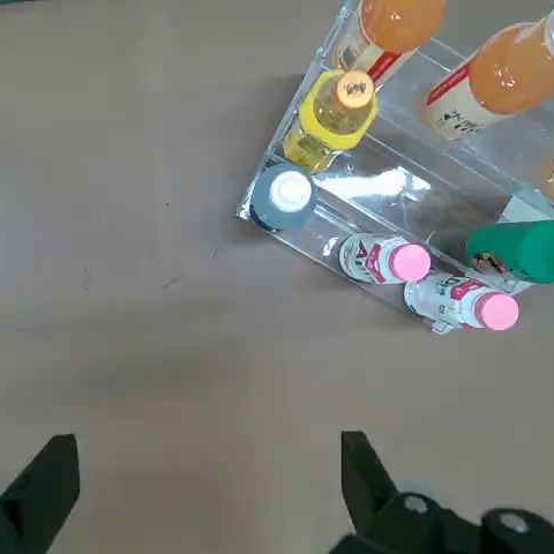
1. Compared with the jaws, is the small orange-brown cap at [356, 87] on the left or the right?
The small orange-brown cap at [356, 87] is positioned to the gripper's right.
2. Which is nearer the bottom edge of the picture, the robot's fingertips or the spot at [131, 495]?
The spot at [131, 495] is closer to the bottom edge than the robot's fingertips.
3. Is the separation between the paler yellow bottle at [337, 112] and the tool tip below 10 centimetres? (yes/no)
No.
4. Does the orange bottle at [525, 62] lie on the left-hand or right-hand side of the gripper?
The orange bottle at [525, 62] is positioned to the gripper's right.
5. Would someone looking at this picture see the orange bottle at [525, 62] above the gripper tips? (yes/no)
Yes.
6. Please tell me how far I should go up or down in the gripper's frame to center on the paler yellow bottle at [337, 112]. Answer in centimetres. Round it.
The up/down move of the end effector in its own frame that lines it up with the paler yellow bottle at [337, 112] is 16 centimetres up.
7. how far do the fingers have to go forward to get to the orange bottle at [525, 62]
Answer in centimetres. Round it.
The forward distance from the fingertips along the gripper's pointing direction to the orange bottle at [525, 62] is 17 centimetres.
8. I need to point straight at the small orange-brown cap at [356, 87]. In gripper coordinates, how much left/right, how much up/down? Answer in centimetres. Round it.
To center the small orange-brown cap at [356, 87] on the tool axis, the gripper moves 10 centimetres to the right and 18 centimetres up.
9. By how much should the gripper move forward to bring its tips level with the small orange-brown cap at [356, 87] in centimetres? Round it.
To be level with the small orange-brown cap at [356, 87], the gripper must still advance 20 centimetres.
